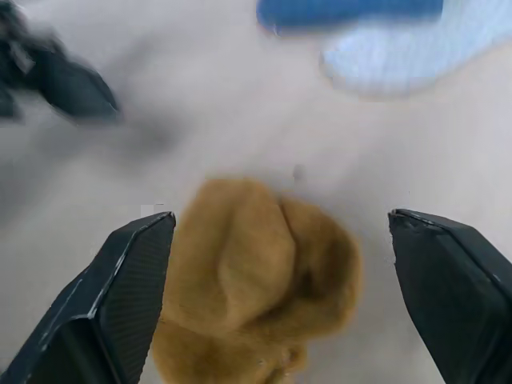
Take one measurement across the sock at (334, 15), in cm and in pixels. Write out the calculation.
Real size ≈ 13.4 cm
Endpoints: (258, 15), (437, 15)
Apparent size = 437 - 258 = 179 px
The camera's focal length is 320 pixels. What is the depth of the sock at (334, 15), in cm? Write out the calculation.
Distance from the camera = focal length * real size / apparent size = 320 * 13.4 / 179 = 24.0 cm
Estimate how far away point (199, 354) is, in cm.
11.9
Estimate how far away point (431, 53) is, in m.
0.202
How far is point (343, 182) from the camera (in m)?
0.172
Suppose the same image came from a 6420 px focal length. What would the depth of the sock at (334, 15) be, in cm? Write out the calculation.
Distance from the camera = focal length * real size / apparent size = 6420 * 13.4 / 179 = 480.6 cm
